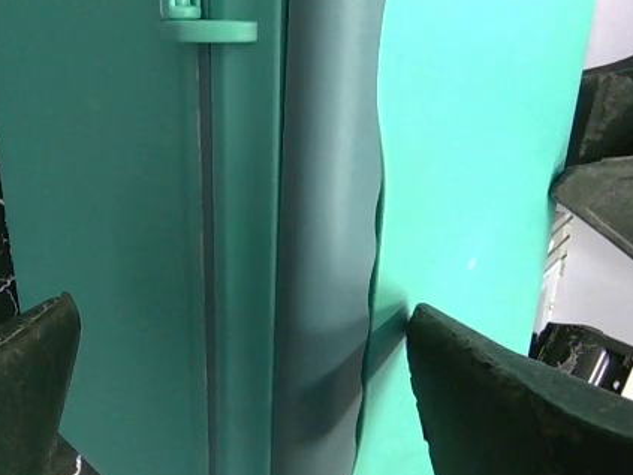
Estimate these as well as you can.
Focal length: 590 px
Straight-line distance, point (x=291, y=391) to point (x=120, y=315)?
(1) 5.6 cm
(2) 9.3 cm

(1)

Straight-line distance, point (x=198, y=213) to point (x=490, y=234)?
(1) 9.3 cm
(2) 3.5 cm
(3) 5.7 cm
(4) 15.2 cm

(1)

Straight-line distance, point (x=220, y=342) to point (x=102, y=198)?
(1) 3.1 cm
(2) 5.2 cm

(2)

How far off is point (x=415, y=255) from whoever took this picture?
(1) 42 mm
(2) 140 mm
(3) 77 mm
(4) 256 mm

(2)

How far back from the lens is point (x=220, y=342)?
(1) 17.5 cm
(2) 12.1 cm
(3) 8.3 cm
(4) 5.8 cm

(2)

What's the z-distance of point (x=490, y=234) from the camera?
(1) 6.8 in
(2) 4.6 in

(1)

